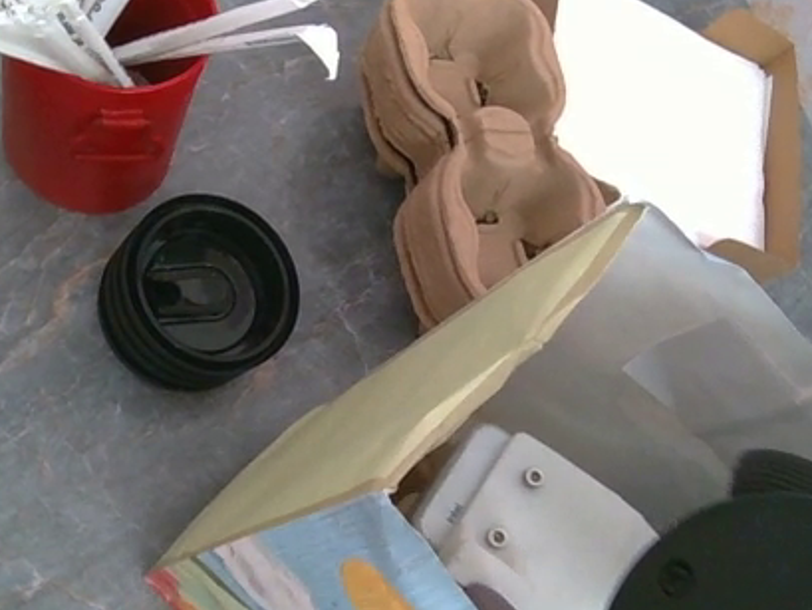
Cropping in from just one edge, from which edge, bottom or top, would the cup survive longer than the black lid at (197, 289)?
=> Bottom
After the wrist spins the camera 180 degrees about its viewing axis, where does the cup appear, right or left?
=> Right
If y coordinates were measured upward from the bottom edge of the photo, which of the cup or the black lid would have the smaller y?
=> The black lid
